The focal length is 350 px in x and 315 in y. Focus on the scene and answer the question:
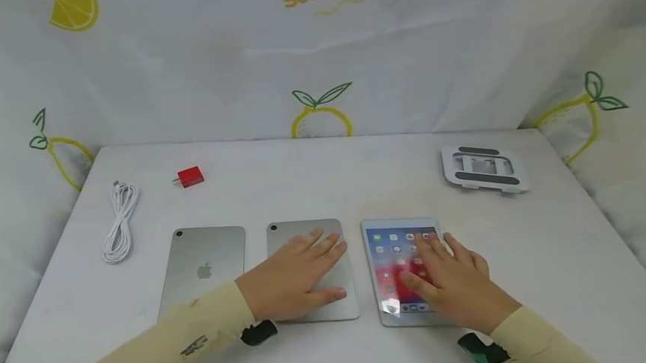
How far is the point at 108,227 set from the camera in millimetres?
608

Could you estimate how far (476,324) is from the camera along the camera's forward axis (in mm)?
473

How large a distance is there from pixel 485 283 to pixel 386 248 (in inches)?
6.73

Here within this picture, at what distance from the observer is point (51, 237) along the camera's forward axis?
586 mm

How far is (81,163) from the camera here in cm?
72.8

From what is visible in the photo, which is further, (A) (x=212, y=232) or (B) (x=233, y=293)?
(A) (x=212, y=232)

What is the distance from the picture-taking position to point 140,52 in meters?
0.581

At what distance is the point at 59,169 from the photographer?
0.630 metres

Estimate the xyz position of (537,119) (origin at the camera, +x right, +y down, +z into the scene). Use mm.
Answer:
(435, -142, 819)

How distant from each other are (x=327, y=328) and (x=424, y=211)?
29.3cm

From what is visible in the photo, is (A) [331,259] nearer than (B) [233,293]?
No

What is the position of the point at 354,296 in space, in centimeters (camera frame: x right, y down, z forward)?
(4.7, 20.2, 57.5)

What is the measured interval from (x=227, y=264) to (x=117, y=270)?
19.5 centimetres

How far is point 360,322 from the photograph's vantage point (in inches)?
21.45

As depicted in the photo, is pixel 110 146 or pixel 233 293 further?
pixel 110 146

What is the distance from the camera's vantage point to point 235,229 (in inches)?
24.98

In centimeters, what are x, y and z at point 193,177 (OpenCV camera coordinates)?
(-26.9, -1.0, 69.9)

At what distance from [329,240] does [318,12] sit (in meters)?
0.385

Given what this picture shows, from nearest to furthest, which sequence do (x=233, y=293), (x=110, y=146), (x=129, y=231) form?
(x=233, y=293) < (x=129, y=231) < (x=110, y=146)

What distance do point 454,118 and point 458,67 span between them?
0.453ft

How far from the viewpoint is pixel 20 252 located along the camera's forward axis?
0.518 meters

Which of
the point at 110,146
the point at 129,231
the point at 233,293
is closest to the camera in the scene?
the point at 233,293

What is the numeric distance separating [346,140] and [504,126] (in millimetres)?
332
